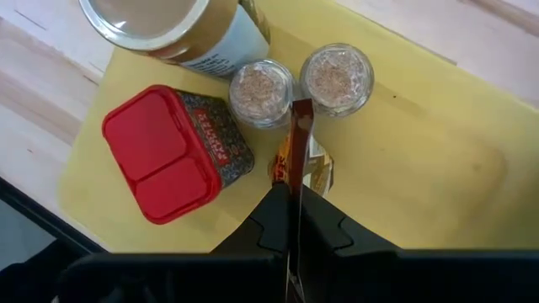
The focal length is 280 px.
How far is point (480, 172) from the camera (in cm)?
18.3
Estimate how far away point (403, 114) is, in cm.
18.9
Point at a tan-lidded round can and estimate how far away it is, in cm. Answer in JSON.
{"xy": [173, 24], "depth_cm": 9.8}
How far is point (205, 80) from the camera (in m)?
0.21
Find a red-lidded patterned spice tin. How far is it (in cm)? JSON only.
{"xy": [175, 151], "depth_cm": 13.5}
